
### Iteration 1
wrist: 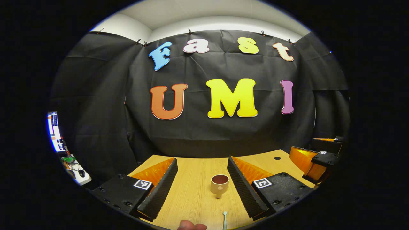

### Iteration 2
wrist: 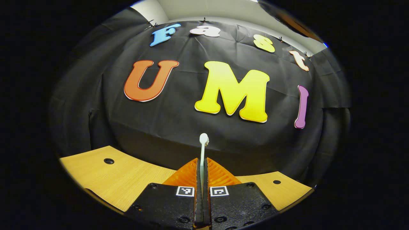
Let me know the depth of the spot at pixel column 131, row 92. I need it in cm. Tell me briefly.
Approximately 38.9 cm.
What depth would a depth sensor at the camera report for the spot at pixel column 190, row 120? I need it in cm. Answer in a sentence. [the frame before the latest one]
It's roughly 65.6 cm from the lens.
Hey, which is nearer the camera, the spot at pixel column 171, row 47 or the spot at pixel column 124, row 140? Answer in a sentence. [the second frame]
The spot at pixel column 124, row 140 is in front.
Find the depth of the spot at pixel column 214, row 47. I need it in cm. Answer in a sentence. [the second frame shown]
It's roughly 46.0 cm from the lens.
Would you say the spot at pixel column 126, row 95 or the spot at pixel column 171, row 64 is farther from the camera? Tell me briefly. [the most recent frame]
The spot at pixel column 171, row 64, by depth.
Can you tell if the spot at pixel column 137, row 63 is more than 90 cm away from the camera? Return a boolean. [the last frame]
false
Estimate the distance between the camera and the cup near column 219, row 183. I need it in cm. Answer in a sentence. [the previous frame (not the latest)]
The camera is 28.0 cm from the cup near column 219, row 183.
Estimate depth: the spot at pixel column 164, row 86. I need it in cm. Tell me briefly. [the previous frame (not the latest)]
Depth: 69.4 cm.
